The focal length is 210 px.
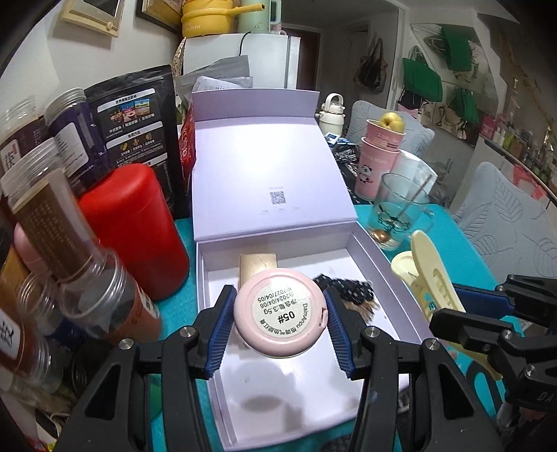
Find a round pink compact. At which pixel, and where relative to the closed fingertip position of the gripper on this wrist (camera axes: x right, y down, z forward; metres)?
(280, 313), offset (0.002, 0.004, -0.031)

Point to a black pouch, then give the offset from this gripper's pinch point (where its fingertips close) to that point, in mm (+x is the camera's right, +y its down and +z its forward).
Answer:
(134, 122), offset (-191, -186, 79)

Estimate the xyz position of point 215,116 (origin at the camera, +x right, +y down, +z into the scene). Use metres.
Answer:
(-0.106, -0.203, 0.314)

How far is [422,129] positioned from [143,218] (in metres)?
0.710

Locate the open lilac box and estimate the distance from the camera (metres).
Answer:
(379, 268), 0.252 metres

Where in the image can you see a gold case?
(258, 266)

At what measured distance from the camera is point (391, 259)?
1.037 ft

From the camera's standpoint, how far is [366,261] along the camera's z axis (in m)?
0.279

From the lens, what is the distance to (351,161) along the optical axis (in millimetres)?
613

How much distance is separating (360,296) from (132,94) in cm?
37.4

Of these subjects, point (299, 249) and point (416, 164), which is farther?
point (416, 164)

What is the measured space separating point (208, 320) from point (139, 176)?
16.8cm

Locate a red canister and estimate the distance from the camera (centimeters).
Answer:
[134, 229], 17.2 centimeters

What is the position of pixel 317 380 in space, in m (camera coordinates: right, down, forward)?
(0.041, 0.150, 0.180)

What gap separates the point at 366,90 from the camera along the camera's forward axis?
5.994 feet

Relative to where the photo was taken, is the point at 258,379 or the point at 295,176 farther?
the point at 295,176

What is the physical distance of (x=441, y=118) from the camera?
1506mm

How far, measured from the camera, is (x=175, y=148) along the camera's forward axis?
276 mm

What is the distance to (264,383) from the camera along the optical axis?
0.177 meters

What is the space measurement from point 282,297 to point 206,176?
0.735ft

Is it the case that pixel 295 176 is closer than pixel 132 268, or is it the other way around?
pixel 132 268

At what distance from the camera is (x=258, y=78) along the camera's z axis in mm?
743

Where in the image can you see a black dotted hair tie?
(348, 289)
